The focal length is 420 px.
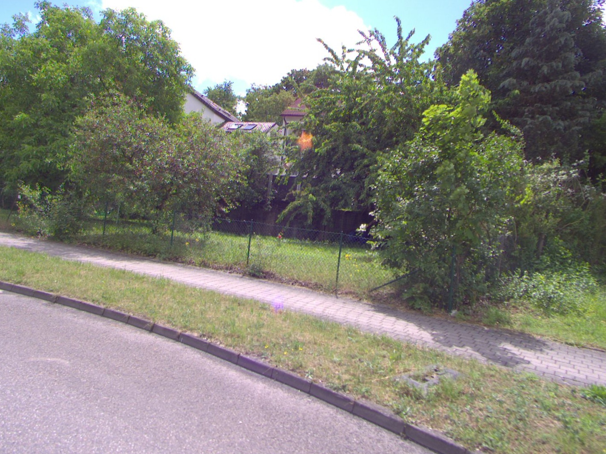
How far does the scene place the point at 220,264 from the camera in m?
10.7

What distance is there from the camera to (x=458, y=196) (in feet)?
25.5

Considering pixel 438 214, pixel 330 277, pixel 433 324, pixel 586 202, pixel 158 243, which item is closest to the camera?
pixel 433 324

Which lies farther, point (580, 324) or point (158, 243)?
point (158, 243)

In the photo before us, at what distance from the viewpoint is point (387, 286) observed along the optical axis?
938 cm

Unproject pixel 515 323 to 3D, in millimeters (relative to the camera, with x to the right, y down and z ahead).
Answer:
(3924, 1732, 8067)

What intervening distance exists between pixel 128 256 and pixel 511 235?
9.86 metres

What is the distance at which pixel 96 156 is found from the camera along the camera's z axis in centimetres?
1175

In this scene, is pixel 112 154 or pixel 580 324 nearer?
pixel 580 324

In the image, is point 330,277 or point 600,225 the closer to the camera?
point 330,277

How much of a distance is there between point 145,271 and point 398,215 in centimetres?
556

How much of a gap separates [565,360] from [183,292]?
5774mm

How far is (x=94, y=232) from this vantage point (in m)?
14.0

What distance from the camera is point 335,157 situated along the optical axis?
18.0 metres

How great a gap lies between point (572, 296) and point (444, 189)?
177 inches

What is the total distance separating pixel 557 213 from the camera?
13065 millimetres

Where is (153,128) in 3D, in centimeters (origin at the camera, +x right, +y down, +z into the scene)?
(-468, -298, 1288)

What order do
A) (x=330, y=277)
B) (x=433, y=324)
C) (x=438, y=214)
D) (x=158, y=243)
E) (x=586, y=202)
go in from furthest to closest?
(x=586, y=202)
(x=158, y=243)
(x=330, y=277)
(x=438, y=214)
(x=433, y=324)

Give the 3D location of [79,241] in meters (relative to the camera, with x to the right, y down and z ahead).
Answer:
(-6.63, 0.42, 12.03)

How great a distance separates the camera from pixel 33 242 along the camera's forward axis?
36.2 ft

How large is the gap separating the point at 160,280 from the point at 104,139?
565 cm

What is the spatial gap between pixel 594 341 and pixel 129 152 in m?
11.4

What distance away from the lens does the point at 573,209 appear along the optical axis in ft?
43.9
